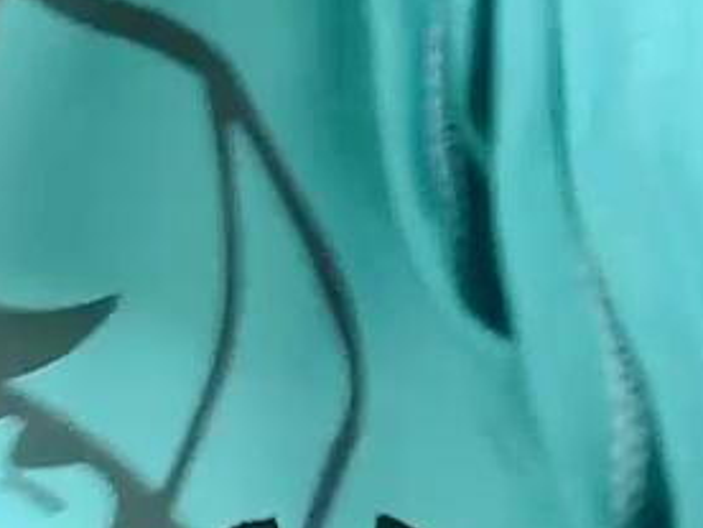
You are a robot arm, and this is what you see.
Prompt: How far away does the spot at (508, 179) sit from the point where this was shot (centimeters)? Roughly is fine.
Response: Approx. 15 centimeters.

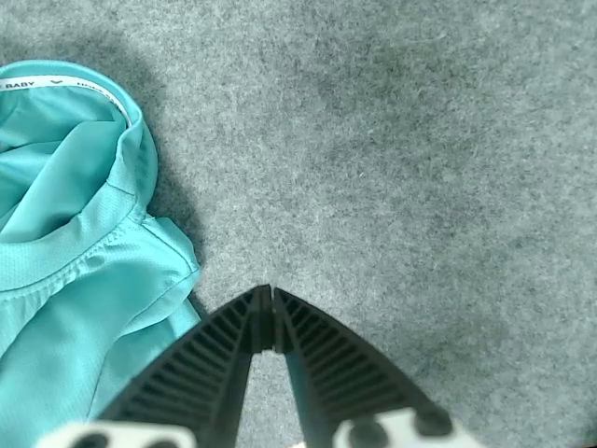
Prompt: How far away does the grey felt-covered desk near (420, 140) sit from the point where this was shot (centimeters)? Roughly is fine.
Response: Approx. 23 centimeters.

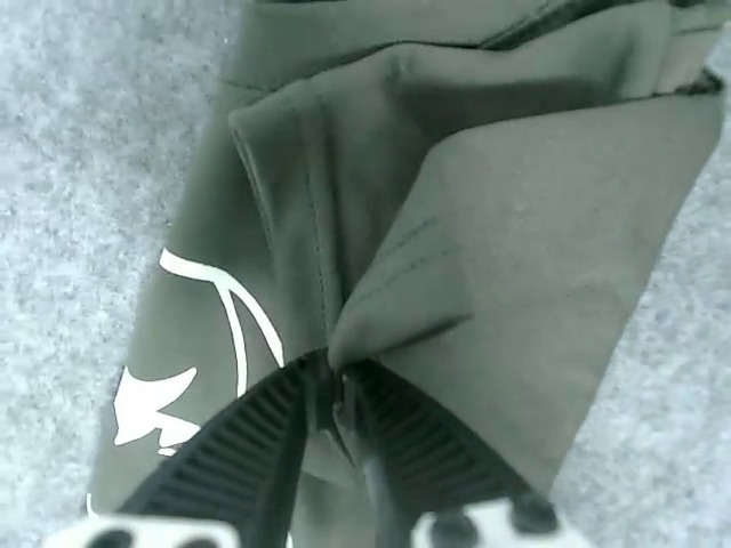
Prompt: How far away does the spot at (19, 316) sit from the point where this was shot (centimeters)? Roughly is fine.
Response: Approx. 17 centimeters.

